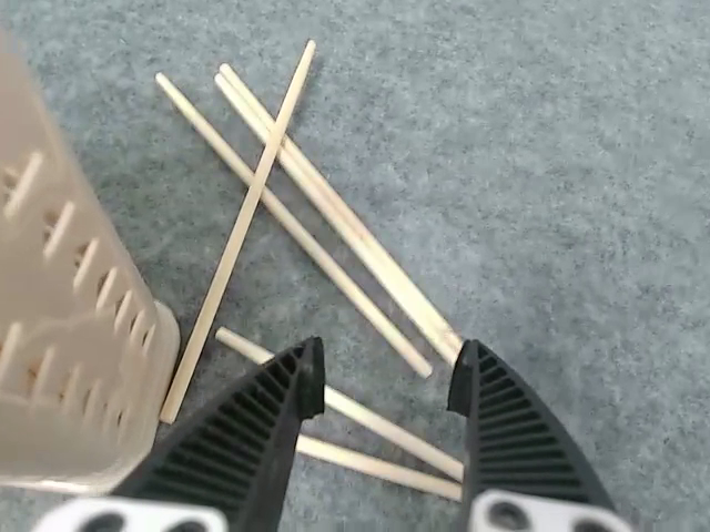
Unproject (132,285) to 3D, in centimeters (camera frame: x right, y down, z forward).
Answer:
(-7.1, 0.6, 15.3)

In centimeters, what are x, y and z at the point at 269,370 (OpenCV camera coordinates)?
(-2.2, 2.4, 11.7)

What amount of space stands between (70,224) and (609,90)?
0.998 feet

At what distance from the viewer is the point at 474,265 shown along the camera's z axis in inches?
9.50

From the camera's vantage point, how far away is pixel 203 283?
220 millimetres

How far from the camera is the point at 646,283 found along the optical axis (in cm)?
24.7

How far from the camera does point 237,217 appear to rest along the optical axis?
0.236 meters

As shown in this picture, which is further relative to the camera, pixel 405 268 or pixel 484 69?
pixel 484 69

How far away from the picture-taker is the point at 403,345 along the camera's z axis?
0.700 ft

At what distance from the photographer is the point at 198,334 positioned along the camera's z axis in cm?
20.4

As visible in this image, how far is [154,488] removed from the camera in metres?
0.081

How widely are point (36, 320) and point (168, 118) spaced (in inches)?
7.03

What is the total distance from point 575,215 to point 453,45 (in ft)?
0.428

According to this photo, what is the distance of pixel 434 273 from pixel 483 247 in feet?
0.097

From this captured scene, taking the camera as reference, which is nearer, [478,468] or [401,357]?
[478,468]

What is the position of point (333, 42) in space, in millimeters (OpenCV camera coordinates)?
(-18, -132, 295)

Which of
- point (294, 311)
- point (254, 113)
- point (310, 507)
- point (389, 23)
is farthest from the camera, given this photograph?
point (389, 23)

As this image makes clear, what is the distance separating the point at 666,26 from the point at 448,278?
25.5 centimetres

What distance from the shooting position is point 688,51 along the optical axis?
323 millimetres

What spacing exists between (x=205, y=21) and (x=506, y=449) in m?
0.287

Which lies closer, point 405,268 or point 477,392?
point 477,392

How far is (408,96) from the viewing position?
0.284 metres

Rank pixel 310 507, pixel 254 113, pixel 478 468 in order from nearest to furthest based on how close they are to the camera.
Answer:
pixel 478 468 → pixel 310 507 → pixel 254 113
